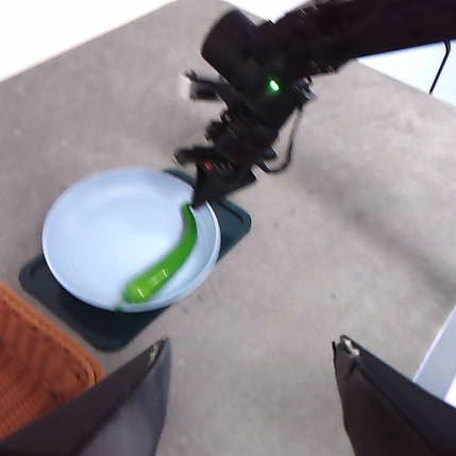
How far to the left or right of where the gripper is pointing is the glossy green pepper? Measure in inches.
Left: 4.9 inches.
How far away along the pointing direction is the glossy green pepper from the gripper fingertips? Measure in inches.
15.5 inches.
